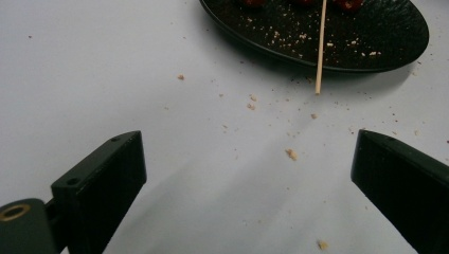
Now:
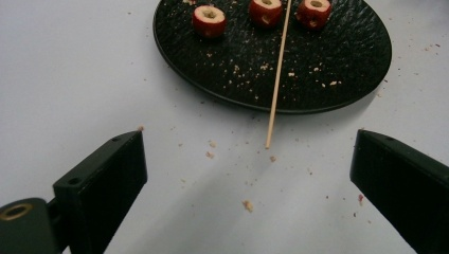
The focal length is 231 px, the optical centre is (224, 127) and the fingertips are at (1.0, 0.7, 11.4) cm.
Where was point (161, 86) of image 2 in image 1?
[200, 44]
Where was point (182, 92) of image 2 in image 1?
[222, 51]
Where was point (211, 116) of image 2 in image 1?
[251, 75]
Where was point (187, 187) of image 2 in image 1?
[230, 133]
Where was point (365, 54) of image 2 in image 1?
[402, 33]
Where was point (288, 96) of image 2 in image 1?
[330, 59]
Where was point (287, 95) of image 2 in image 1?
[329, 58]
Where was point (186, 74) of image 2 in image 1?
[231, 28]
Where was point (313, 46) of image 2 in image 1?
[349, 25]
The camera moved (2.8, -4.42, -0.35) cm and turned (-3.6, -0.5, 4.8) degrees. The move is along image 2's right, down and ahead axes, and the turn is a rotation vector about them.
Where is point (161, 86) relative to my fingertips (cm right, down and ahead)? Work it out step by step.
Same point in image 1: (200, 44)
Lens distortion: small
Without the rotation = (200, 44) rotated by (3.6, 0.5, -4.8) degrees = (194, 30)
Disparity in y = 30 - 86 = -56 px
Pixels from centre = 30 - 127 = -97 px
Depth = (focal length * move down - pixels from centre * move ahead) / disparity = (231 * (-4.42) - (-97) * (-0.35)) / (-56) = (-1021.02 - 33.95) / (-56) = -1054.97 / (-56) = 18.8 cm
Right of the camera = (x - centre x) * depth / focal length = (161 - 224) * 18.8 / 231 = -5.1 cm
Down from the camera = (y - centre y) * depth / focal length = (86 - 127) * 18.8 / 231 = -3.3 cm
Offset = (right, down, depth) - fingertips = (-5.1, -3.3, 18.8) - (1.0, 0.7, 11.4) = (-6.1, -4.0, 7.4) cm
Between the fingers? no
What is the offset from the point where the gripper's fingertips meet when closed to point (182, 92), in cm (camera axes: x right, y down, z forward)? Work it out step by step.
Same point in image 1: (222, 51)
Lens distortion: small
Without the rotation = (222, 51) rotated by (3.6, 0.5, -4.8) degrees = (217, 35)
Disparity in y = 35 - 92 = -57 px
Pixels from centre = 35 - 127 = -92 px
Depth = (focal length * move down - pixels from centre * move ahead) / disparity = (231 * (-4.42) - (-92) * (-0.35)) / (-57) = (-1021.02 - 32.2) / (-57) = -1053.22 / (-57) = 18.5 cm
Right of the camera = (x - centre x) * depth / focal length = (182 - 224) * 18.5 / 231 = -3.4 cm
Down from the camera = (y - centre y) * depth / focal length = (92 - 127) * 18.5 / 231 = -2.8 cm
Offset = (right, down, depth) - fingertips = (-3.4, -2.8, 18.5) - (1.0, 0.7, 11.4) = (-4.4, -3.5, 7.1) cm
Between the fingers? no
